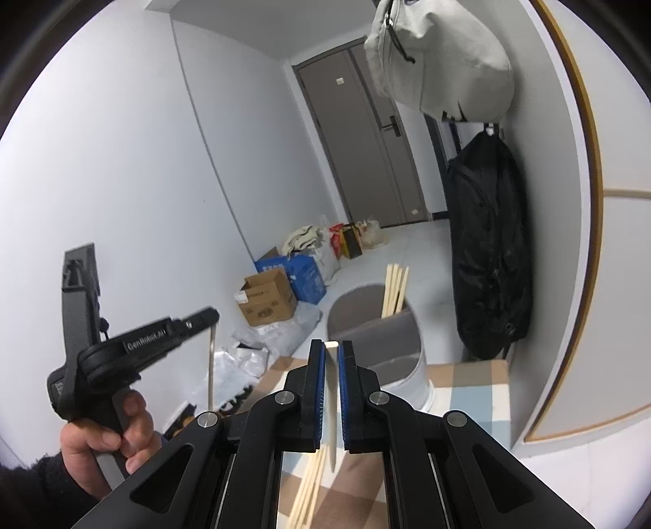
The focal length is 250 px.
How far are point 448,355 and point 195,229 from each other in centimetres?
129.2

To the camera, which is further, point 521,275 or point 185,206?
point 185,206

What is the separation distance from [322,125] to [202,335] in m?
2.25

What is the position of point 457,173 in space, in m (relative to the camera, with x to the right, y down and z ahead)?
(0.223, -0.195, 0.377)

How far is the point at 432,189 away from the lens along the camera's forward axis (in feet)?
7.13

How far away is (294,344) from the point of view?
3.940 feet

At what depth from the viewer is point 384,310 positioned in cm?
31.1

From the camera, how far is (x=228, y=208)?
1321 millimetres

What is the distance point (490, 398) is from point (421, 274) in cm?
127.4

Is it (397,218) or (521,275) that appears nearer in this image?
(521,275)

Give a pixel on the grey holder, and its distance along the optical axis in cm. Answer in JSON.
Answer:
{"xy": [379, 326], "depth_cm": 29.6}

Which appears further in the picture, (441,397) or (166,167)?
(166,167)

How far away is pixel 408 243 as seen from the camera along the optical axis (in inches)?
78.02

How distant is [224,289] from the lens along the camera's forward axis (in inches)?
49.53

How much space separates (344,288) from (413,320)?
53.42 inches

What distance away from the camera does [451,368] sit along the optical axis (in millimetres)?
350

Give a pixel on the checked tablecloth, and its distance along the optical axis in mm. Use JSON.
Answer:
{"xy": [468, 391], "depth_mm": 300}

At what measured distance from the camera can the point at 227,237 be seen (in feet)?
4.28

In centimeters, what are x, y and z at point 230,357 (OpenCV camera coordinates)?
(-48.7, 36.1, 109.7)
